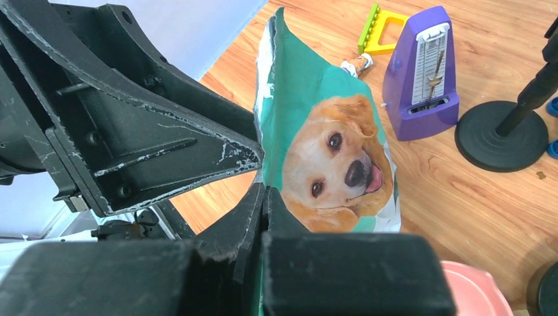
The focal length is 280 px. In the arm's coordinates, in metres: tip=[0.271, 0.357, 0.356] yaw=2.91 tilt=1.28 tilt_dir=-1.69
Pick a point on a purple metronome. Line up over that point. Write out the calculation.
Purple metronome: pixel (421, 99)
Spot straight below the gripper: (349, 243)
Error right in the picture ≈ 0.129 m
Error up in the picture ≈ 0.185 m
Picture right, in the arm's axes = (cos(yaw), sin(yaw)) = (cos(2.91), sin(2.91)) = (-0.973, 0.230)
Picture up, in the arm's axes = (-sin(yaw), cos(yaw)) = (-0.230, -0.973)
Move = error right × picture right + error up × picture up = 0.129 × (-0.973, 0.230) + 0.185 × (-0.230, -0.973) = (-0.168, -0.150) m
New position = tip + move = (0.271, 0.357) + (-0.168, -0.150) = (0.103, 0.207) m
Distance to move = √((-0.168)² + (-0.150)²) = 0.225 m
Already lined up (within 0.02 m)? 0.225 ≥ 0.02, so no
